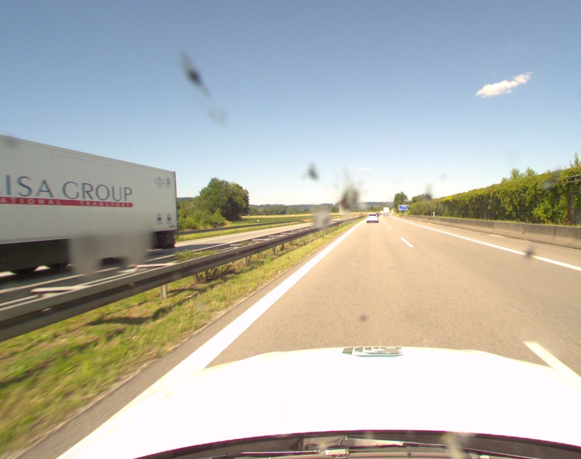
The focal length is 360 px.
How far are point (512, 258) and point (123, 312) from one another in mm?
10477

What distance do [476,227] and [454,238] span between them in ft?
26.5

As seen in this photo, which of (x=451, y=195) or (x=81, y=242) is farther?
(x=451, y=195)

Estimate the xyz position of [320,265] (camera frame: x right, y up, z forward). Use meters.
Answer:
(1.01, -1.07, 11.08)

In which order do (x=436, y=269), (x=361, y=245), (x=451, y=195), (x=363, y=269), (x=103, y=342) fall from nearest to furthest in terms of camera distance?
(x=103, y=342)
(x=436, y=269)
(x=363, y=269)
(x=361, y=245)
(x=451, y=195)

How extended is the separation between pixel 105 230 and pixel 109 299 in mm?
10552

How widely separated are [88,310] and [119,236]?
11.5 metres

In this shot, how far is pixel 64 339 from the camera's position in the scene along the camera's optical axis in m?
5.48

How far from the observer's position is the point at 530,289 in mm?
6375

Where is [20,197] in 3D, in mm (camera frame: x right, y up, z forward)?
(-7213, 938, 11899)

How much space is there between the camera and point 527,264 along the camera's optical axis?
9262 mm

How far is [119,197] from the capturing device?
1575 centimetres

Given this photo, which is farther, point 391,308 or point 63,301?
point 391,308

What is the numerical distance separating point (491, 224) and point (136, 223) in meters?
20.8

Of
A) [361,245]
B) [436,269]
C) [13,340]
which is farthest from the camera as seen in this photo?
[361,245]

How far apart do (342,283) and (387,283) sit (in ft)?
3.32

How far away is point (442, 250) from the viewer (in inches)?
534

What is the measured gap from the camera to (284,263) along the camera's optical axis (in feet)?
36.0

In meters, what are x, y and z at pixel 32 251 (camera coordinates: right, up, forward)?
(-7.10, -0.58, 12.27)

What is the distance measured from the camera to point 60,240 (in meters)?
13.1

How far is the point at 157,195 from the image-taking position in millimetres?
18228

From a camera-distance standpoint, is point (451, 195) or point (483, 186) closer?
point (483, 186)

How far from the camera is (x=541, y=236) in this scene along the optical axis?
605 inches
